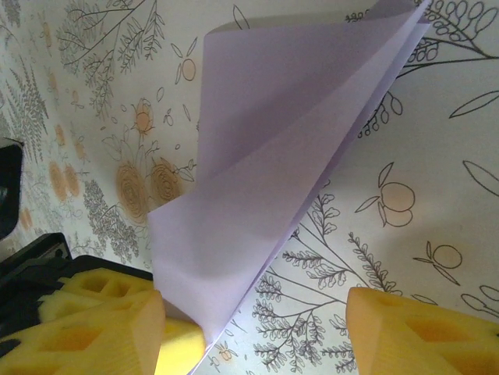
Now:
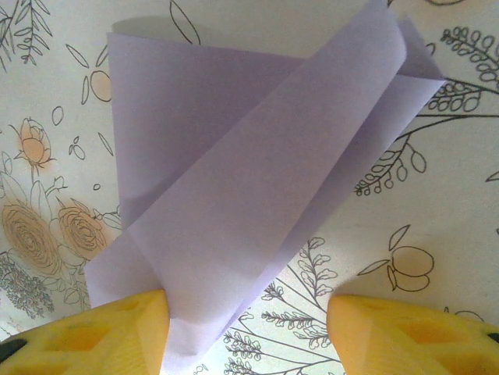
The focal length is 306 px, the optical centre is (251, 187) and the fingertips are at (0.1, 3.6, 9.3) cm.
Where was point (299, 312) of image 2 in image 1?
[310, 251]
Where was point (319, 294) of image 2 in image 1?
[326, 232]
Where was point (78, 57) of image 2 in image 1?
[177, 51]
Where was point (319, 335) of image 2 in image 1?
[326, 274]
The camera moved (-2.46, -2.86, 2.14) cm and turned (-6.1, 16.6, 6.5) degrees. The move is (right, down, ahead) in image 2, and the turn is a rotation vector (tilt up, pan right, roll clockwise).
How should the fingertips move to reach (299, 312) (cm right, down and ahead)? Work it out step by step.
Match in image 1: (310, 251)
Lens distortion: small
Corrected for the turn = (310, 251) rotated by (6.1, -16.6, -6.5) degrees = (225, 215)
Parallax in y = 215 - 312 = -97 px
Pixels from centre = 215 - 187 = 28 px
Depth = (focal length · move down - pixels from centre · move ahead) / parallax = (306 · (-2.86) - 28 · 2.14) / (-97) = (-875.16 - 59.92) / (-97) = -935.08 / (-97) = 9.6 cm
Right of the camera = (x - centre x) · depth / focal length = (299 - 251) · 9.6 / 306 = 1.5 cm
Down from the camera = (y - centre y) · depth / focal length = (312 - 187) · 9.6 / 306 = 3.9 cm
Offset = (right, down, depth) - fingertips = (1.5, 3.9, 9.6) - (0.1, 3.6, 9.3) = (1.4, 0.3, 0.3) cm
Would closing now pinch that exact spot? yes
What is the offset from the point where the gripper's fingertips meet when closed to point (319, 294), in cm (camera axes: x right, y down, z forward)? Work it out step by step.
Match in image 1: (326, 232)
Lens distortion: small
Corrected for the turn = (326, 232) rotated by (6.1, -16.6, -6.5) degrees = (238, 195)
Parallax in y = 195 - 294 = -99 px
Pixels from centre = 195 - 187 = 8 px
Depth = (focal length · move down - pixels from centre · move ahead) / parallax = (306 · (-2.86) - 8 · 2.14) / (-99) = (-875.16 - 17.12) / (-99) = -892.28 / (-99) = 9.0 cm
Right of the camera = (x - centre x) · depth / focal length = (319 - 251) · 9.0 / 306 = 2.0 cm
Down from the camera = (y - centre y) · depth / focal length = (294 - 187) · 9.0 / 306 = 3.1 cm
Offset = (right, down, depth) - fingertips = (2.0, 3.1, 9.0) - (0.1, 3.6, 9.3) = (1.9, -0.5, -0.3) cm
Would closing now pinch that exact spot? yes
